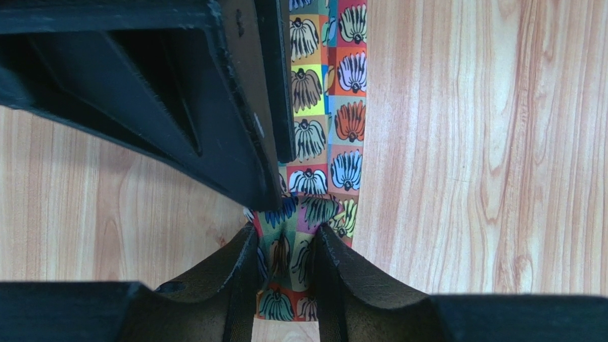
From the hand's current position, the fabric seen at (328, 23) is to the right.
